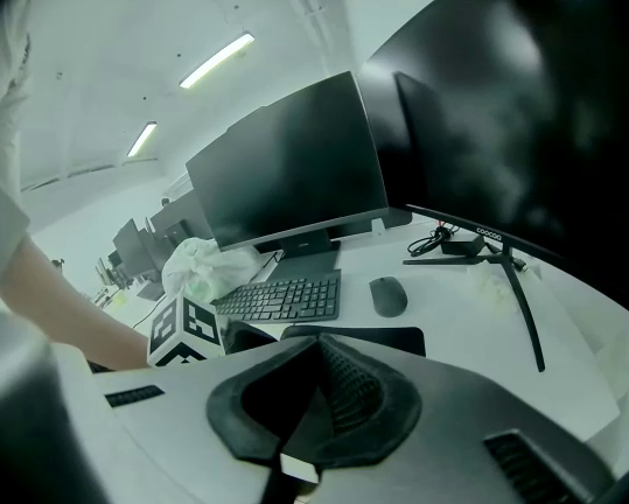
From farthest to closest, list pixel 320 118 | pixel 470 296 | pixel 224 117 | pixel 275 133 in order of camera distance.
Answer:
pixel 224 117 > pixel 275 133 > pixel 320 118 > pixel 470 296

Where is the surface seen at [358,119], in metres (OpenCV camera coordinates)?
(0.087, -0.266, 0.297)

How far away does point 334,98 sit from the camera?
0.947 ft

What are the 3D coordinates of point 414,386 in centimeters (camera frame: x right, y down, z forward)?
(3.4, 4.7, 4.8)

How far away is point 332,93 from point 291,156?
161 mm

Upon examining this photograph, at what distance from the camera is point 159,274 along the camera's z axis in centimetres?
87.9

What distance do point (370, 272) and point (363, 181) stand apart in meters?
0.208

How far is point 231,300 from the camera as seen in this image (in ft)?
1.495

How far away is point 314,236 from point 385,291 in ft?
0.932

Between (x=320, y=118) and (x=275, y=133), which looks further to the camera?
(x=275, y=133)

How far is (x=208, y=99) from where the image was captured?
7.560 feet

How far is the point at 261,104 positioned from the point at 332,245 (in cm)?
311.5

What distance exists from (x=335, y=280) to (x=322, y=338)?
0.281 metres

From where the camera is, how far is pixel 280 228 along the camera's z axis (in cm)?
45.6

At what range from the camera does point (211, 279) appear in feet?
1.471

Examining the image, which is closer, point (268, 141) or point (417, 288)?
point (417, 288)

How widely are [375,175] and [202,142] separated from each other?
3943 millimetres

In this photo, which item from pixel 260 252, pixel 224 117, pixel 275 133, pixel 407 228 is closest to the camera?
pixel 275 133

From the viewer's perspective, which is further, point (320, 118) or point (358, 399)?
point (320, 118)

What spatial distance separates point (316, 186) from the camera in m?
0.382

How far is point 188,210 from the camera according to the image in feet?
3.137

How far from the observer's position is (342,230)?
22.61 inches

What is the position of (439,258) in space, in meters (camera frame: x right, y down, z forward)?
(0.277, 0.016, 0.342)
